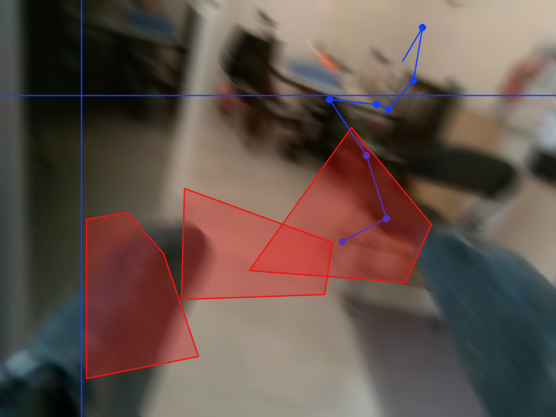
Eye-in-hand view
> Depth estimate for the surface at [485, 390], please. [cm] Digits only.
7.3
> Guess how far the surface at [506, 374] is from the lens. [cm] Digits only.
6.7
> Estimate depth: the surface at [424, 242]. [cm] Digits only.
9.9
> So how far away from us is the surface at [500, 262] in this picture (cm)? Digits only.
7.3
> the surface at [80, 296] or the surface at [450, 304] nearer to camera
surface at [80, 296]
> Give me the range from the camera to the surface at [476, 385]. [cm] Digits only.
7.5
